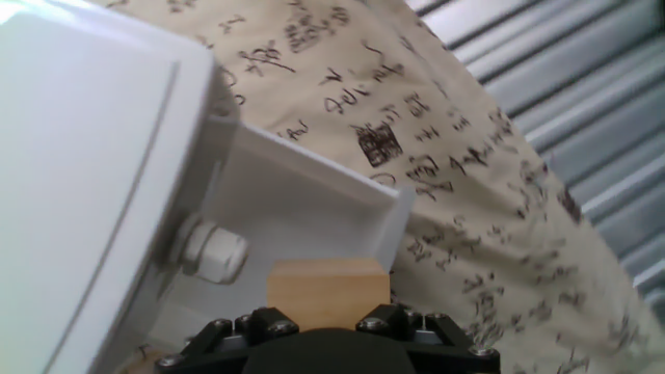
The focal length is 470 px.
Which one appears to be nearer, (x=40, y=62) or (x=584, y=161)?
(x=40, y=62)

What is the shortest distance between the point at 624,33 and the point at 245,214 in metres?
0.393

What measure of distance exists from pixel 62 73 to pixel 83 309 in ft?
0.323

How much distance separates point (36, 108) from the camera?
196 mm

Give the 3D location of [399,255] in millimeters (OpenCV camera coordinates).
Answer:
(56, 63, 408)

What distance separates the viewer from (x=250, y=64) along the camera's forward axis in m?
0.408

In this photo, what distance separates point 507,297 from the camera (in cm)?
41.3

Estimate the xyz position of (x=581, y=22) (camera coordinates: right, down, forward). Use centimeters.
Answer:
(23.1, -15.1, 44.4)

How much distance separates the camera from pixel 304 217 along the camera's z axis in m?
0.401

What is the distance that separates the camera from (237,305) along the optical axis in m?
0.388

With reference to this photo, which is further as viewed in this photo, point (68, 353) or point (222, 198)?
point (222, 198)

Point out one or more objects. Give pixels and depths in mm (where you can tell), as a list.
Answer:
- open white drawer [312, 213]: 402 mm
- block [326, 291]

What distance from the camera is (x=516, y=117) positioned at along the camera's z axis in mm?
433

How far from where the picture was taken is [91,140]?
0.648 ft

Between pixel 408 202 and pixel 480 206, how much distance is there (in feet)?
0.339

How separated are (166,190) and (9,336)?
0.084m

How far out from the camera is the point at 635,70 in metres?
0.447

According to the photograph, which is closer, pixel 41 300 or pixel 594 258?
pixel 41 300
